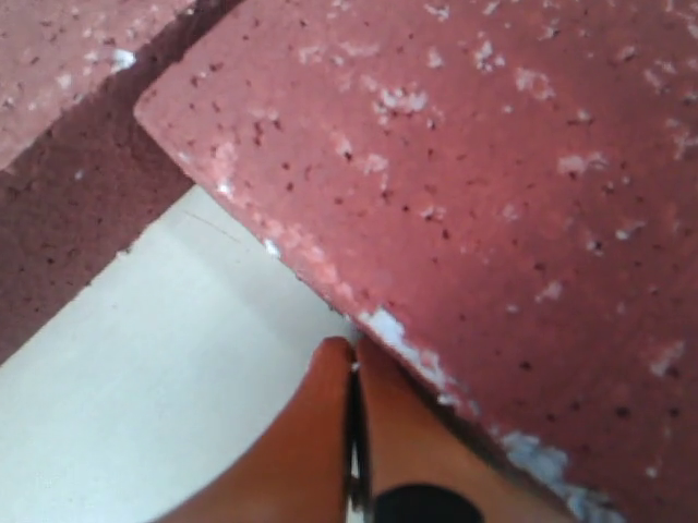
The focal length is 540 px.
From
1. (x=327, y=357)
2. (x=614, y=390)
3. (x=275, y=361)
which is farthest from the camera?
(x=275, y=361)

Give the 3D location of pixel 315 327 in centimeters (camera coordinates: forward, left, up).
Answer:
(13.1, 0.8, -2.2)

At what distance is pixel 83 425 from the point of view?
12.8 centimetres

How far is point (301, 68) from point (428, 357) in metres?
0.055

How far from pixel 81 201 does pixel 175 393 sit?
49 mm

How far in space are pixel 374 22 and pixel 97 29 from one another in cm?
5.0

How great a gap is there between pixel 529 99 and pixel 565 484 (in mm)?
60

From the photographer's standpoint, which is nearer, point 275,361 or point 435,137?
point 435,137

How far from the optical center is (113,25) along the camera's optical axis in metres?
0.099

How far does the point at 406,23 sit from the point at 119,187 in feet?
0.235

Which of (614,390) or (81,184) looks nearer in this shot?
(614,390)

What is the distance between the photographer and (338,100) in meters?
0.094

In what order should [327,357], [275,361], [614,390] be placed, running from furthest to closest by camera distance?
[275,361]
[327,357]
[614,390]

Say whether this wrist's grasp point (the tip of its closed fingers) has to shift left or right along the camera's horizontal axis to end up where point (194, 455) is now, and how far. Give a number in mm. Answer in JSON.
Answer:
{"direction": "left", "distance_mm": 37}

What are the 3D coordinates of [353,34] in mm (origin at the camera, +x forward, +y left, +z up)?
(97, -1, 37)

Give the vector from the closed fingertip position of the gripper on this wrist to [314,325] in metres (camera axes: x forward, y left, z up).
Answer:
(0.011, 0.010, 0.010)

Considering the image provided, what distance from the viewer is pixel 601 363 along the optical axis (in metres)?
0.080

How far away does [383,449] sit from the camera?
0.242 feet

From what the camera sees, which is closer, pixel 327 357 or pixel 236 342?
pixel 327 357

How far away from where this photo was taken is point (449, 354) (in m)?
0.082

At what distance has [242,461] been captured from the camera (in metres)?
0.072

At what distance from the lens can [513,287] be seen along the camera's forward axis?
0.084 meters

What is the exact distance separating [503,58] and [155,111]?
0.062 m

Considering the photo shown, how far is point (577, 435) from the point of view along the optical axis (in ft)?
0.256

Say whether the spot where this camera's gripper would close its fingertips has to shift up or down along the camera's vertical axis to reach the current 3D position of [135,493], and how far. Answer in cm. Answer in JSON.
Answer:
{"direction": "down", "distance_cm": 2.6}

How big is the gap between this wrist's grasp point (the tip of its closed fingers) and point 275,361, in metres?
0.021

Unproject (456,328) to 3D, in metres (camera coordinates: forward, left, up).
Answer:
(0.083, -0.017, -0.014)
